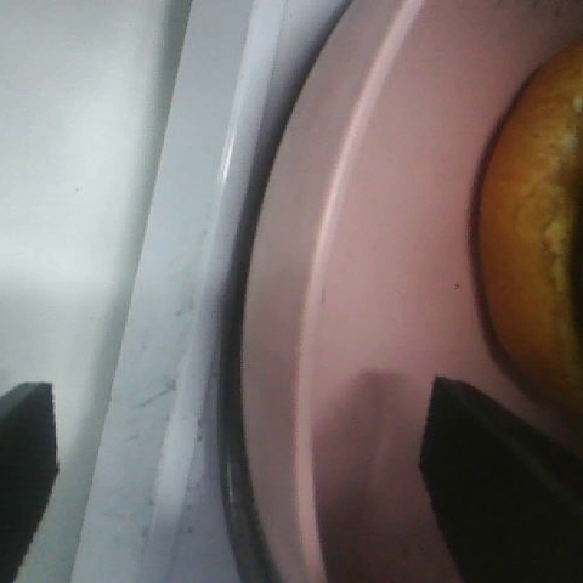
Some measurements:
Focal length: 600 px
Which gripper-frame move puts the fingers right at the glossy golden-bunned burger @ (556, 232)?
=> Move 80 millimetres to the right, 26 millimetres up and 43 millimetres forward.
